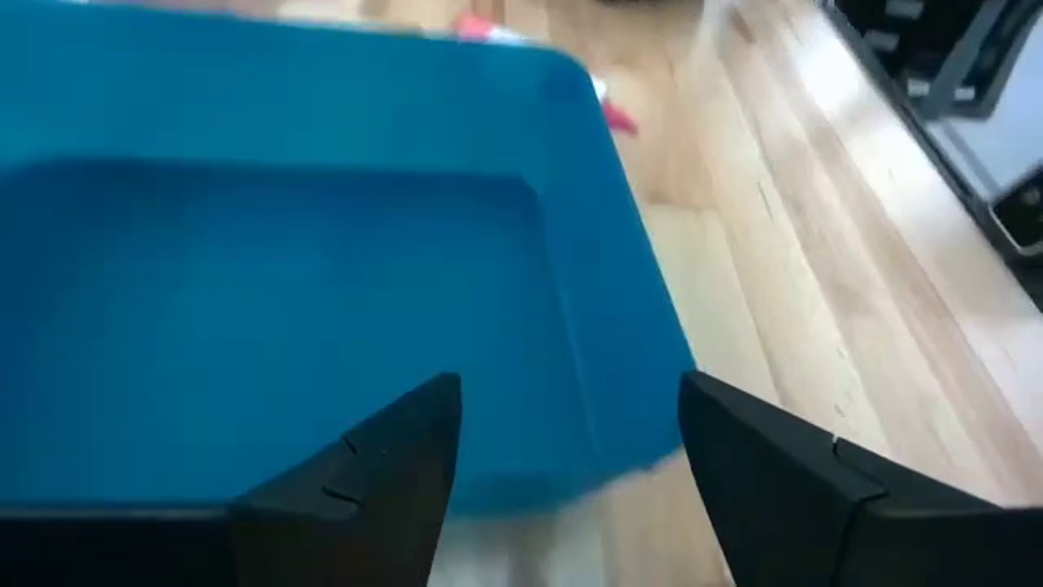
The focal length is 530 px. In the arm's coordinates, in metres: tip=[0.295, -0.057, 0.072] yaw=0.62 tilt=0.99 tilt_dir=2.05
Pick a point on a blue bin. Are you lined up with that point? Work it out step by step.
Blue bin: at (320, 220)
Where the gripper would land if lowered straight down: (511, 494)
Gap right in the picture: about -0.087 m
Gap up in the picture: about 0.119 m
Picture right, in the arm's axes = (cos(yaw), sin(yaw)) = (cos(0.62), sin(0.62)) = (0.814, 0.581)
Picture up, in the arm's axes = (-sin(yaw), cos(yaw)) = (-0.581, 0.814)
Move = gap right * picture right + gap up * picture up = -0.087 * (0.814, 0.581) + 0.119 * (-0.581, 0.814) = (-0.140, 0.046) m
Goal = tip + move = (0.295, -0.057) + (-0.140, 0.046) = (0.155, -0.011) m
Distance to move = sqrt((-0.140)^2 + 0.046^2) = 0.147 m
Lined up (within 0.02 m)? 0.147 >= 0.02, so no
